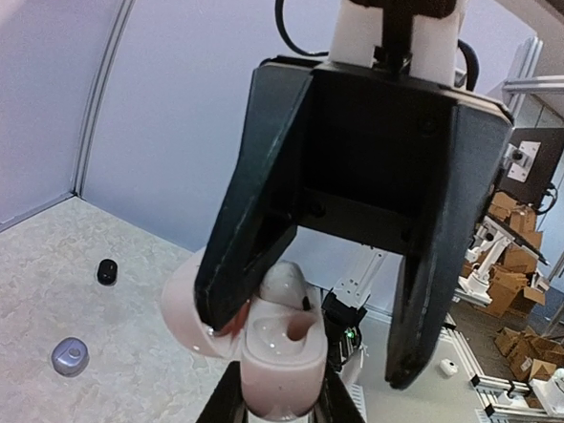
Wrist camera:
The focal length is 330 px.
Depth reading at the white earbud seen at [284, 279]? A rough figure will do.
3 inches.
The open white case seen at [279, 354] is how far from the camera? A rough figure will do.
3 inches.
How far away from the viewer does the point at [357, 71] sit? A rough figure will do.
4 inches.
